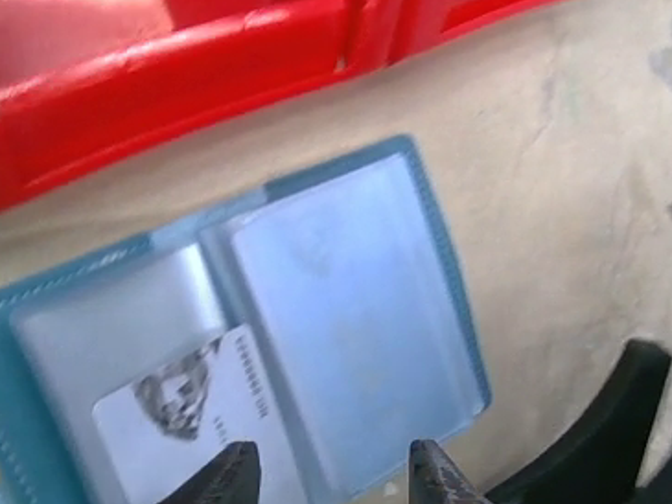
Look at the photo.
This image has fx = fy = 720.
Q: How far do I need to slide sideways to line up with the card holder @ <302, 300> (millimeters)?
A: 12 millimeters to the left.
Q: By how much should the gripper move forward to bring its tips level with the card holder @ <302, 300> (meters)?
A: 0.069 meters.
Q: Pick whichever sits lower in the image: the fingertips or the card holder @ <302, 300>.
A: The fingertips.
